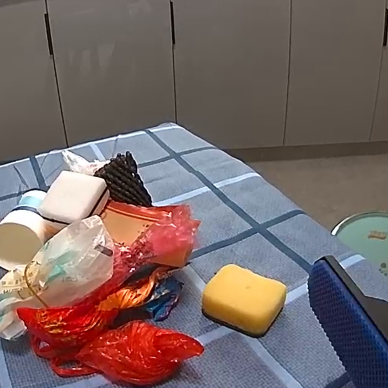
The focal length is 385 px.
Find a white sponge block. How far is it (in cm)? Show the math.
Location: (73, 196)
Edge pixels: (58, 223), (89, 175)
Apparent size = √((89 - 58)² + (223 - 175)²) = 57 px
Real size ≈ 5.8 cm
Depth = focal length × real size / apparent size = 385 × 5.8 / 57 = 39.2 cm
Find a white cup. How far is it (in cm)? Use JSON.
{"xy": [14, 239], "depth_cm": 37.7}
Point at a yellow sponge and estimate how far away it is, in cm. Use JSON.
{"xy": [244, 299], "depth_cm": 30.9}
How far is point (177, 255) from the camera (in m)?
0.326
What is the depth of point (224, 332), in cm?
31.0
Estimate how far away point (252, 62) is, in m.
1.295
